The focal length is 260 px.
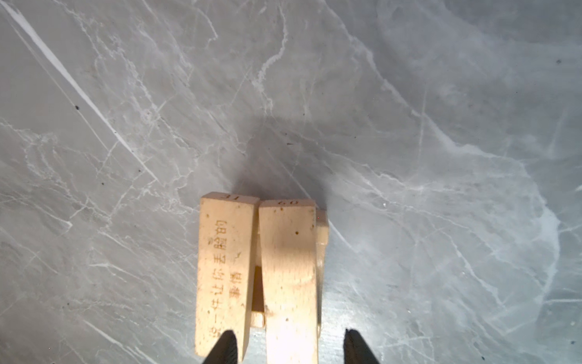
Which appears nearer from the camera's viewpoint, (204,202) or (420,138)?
(204,202)

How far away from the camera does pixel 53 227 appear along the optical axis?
0.577 ft

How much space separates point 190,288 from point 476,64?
0.679ft

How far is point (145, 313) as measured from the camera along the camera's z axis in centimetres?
17.8

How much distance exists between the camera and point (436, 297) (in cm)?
15.7

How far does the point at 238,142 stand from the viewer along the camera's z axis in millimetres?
157

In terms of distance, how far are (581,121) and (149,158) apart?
0.786 feet

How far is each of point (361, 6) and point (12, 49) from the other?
0.681 ft

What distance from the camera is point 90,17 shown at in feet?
0.512

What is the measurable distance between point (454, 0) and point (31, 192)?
273mm

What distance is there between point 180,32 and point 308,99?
0.264 ft

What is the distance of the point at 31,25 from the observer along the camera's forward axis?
160 mm

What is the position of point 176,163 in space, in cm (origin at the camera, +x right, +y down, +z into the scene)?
(-7.0, -1.0, 16.2)

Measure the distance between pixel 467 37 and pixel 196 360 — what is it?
246 millimetres

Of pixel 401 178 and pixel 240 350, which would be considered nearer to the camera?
pixel 240 350

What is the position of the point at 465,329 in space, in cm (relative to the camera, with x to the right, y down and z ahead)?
(10.7, 8.5, 15.8)

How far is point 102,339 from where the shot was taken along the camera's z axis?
18.4 cm

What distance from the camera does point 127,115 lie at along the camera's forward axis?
0.161m

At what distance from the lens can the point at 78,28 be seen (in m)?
0.157

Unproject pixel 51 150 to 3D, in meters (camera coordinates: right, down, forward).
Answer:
(-0.153, -0.019, 0.169)
